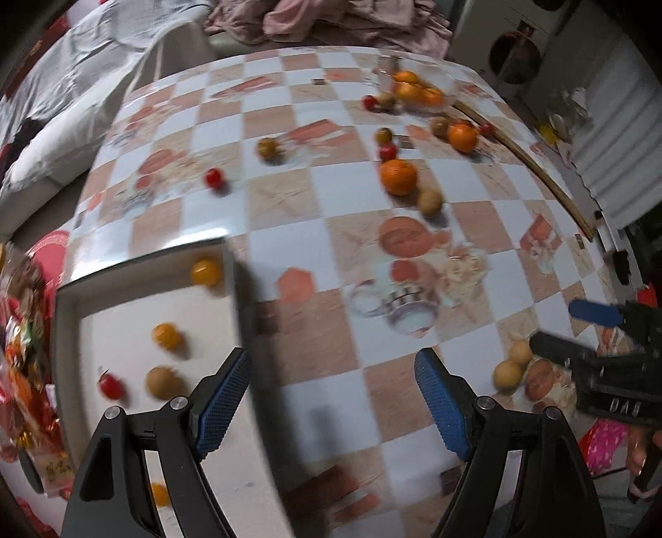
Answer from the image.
Query: Give a pixel on a wooden stick, and its distance along the optical axis in centimetres. It may not be in the frame, in which case answer "can't see it".
Result: column 535, row 167, 27.3cm
Query: Is the checkered tablecloth at column 339, row 231 or is pixel column 323, row 359 the farther one from the camera? It may not be in the frame, in which case answer "can't see it".
Result: checkered tablecloth at column 339, row 231
Query: distance camera pixel column 298, row 281
I need it in centimetres. Just the number.
Result: 19.8
Query: Calculate the distance from pixel column 473, row 357 to pixel column 289, row 238. I need it in centimetres. Just the number.
Result: 18.7
